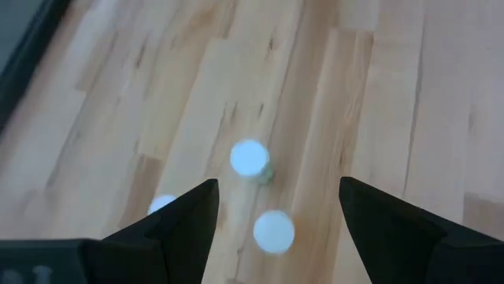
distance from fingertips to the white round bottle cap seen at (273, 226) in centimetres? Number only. 6.4
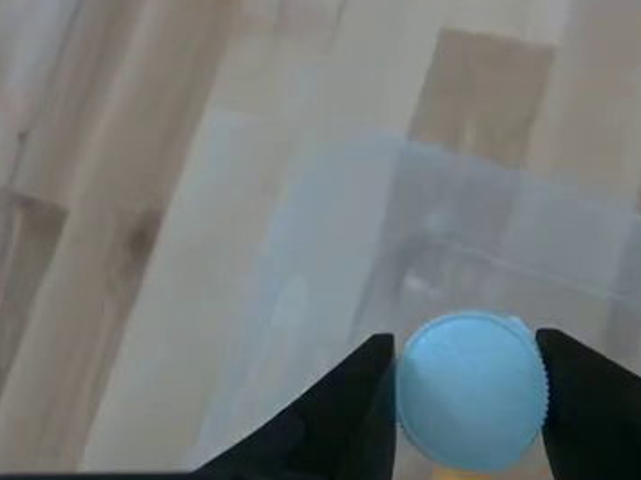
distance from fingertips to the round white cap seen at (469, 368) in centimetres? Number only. 1.6
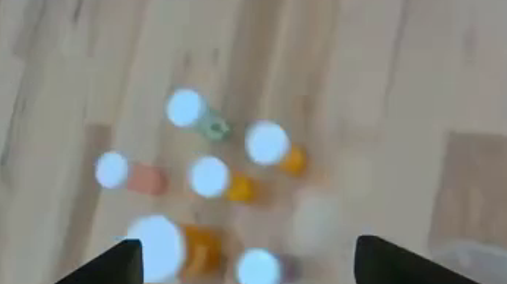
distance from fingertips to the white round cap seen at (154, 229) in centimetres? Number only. 21.3
